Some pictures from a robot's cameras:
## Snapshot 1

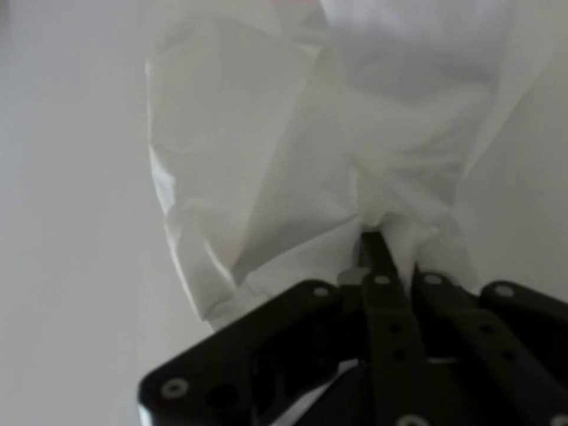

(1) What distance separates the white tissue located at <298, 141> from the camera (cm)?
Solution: 17.1
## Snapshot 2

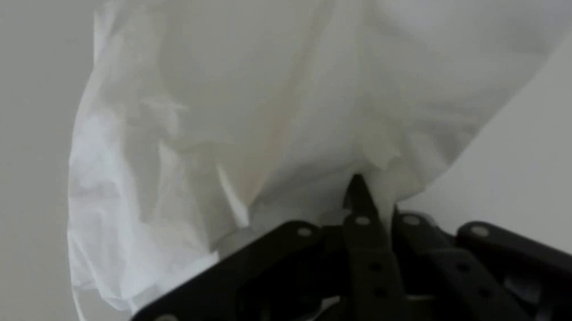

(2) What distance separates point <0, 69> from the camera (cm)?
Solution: 19.7
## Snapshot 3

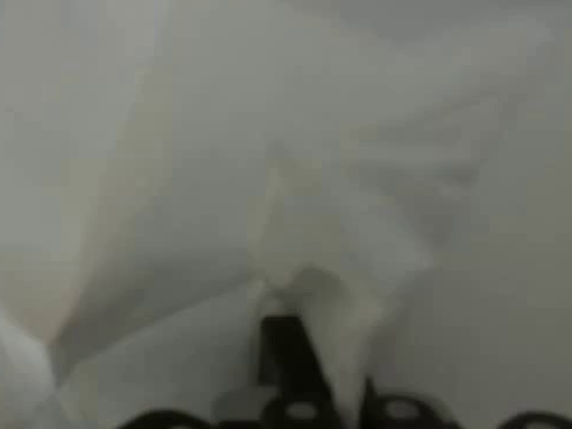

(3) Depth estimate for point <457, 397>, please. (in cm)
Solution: 16.7
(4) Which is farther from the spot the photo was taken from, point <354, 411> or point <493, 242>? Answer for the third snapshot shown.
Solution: point <493, 242>
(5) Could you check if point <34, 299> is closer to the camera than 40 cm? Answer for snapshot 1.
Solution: yes
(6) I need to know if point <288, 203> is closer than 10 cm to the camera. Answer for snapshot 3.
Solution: no
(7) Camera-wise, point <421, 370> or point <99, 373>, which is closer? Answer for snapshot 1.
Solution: point <421, 370>
